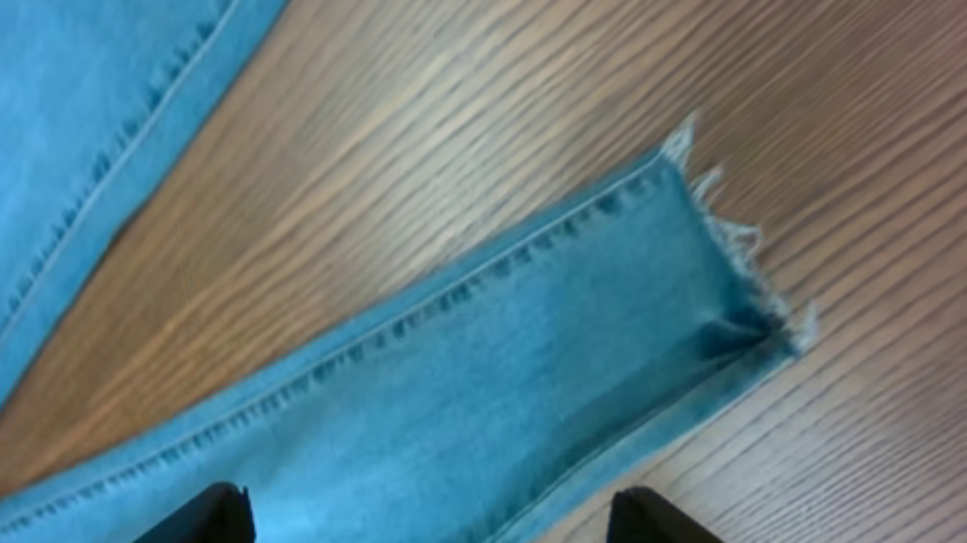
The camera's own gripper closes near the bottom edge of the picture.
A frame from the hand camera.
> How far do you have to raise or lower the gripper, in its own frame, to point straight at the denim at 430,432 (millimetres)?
down: 154 mm
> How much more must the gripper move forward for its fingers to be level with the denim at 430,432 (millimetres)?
approx. 219 mm
